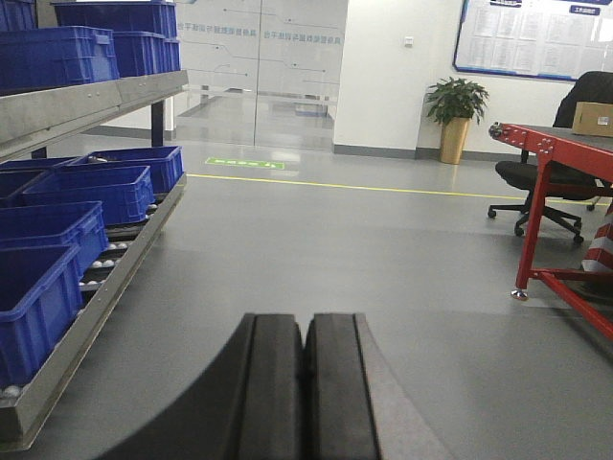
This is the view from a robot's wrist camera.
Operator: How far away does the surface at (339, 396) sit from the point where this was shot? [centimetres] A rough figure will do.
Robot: 9cm
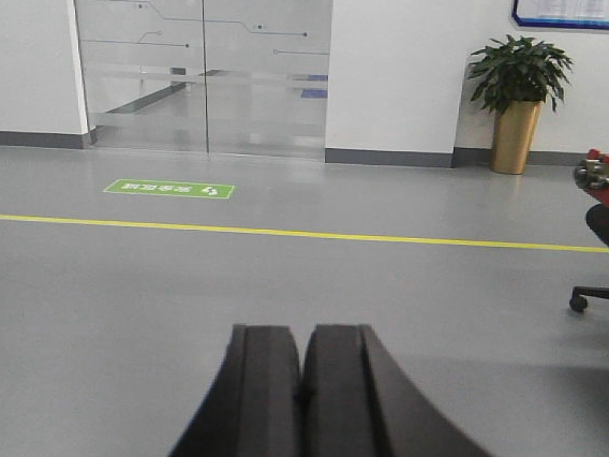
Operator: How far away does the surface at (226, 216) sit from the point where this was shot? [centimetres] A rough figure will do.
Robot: 282cm
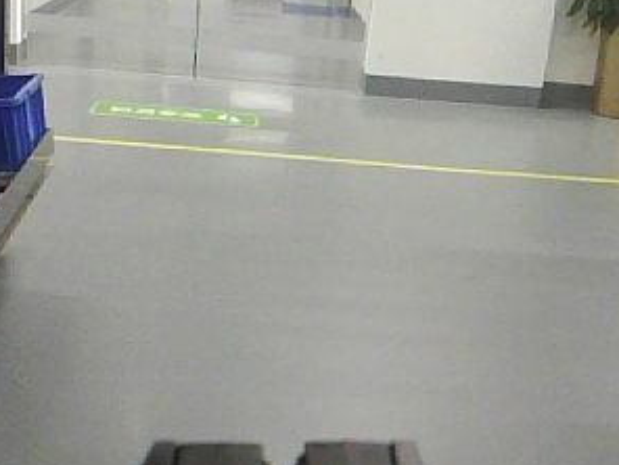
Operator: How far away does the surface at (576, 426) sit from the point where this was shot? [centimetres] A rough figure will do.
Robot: 216cm
